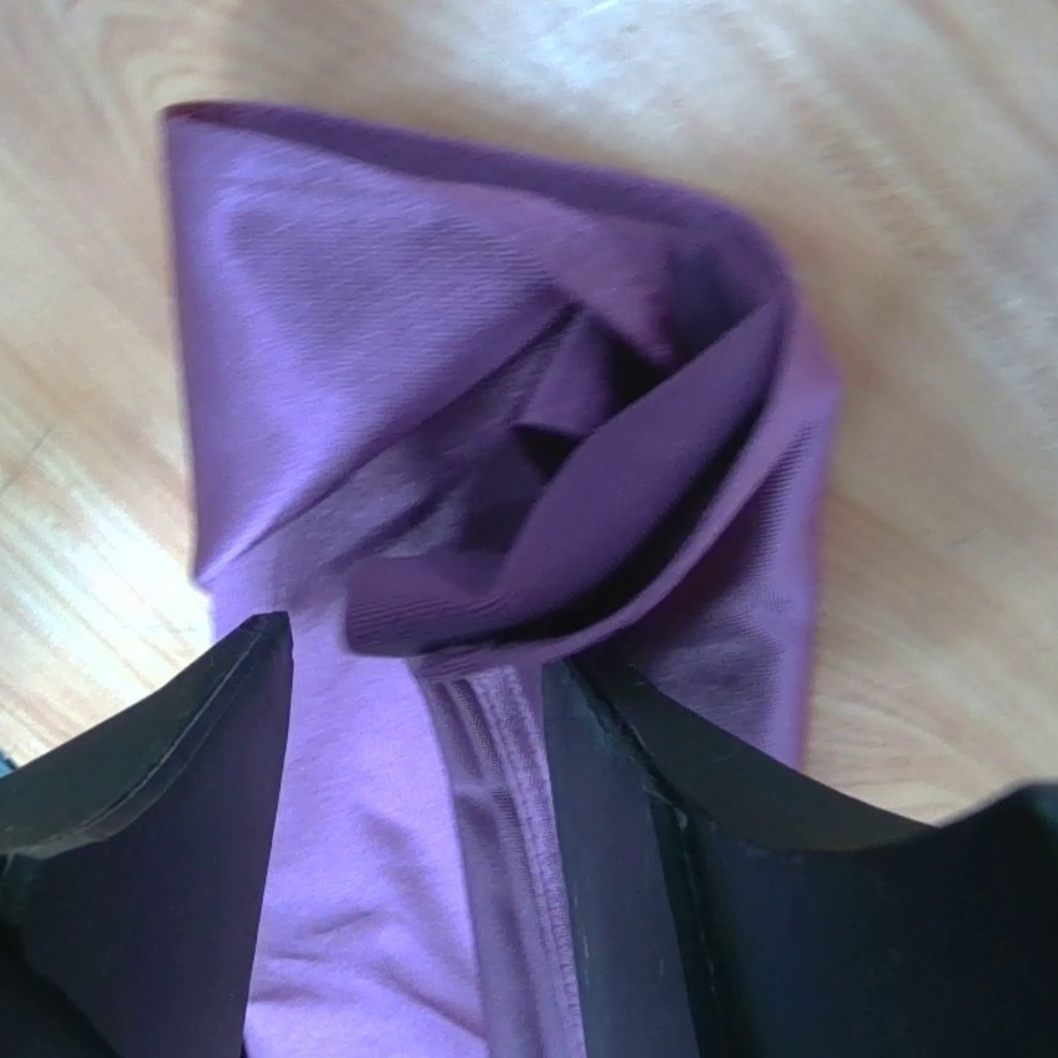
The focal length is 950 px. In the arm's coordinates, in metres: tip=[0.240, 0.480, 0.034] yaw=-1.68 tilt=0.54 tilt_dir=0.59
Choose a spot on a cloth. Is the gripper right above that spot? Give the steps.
Cloth: pixel (516, 387)
Where the gripper would land: (411, 634)
Error right in the picture ≈ 0.013 m
Error up in the picture ≈ 0.039 m
Picture right, in the arm's axes = (cos(yaw), sin(yaw)) = (cos(-1.68), sin(-1.68)) = (-0.109, -0.994)
Picture up, in the arm's axes = (-sin(yaw), cos(yaw)) = (0.994, -0.109)
Move = error right × picture right + error up × picture up = 0.013 × (-0.109, -0.994) + 0.039 × (0.994, -0.109) = (0.037, -0.017) m
New position = tip + move = (0.240, 0.480) + (0.037, -0.017) = (0.277, 0.463) m
Length of the move = √(0.037² + (-0.017)²) = 0.041 m
Lined up (within 0.02 m)? 0.041 ≥ 0.02, so no
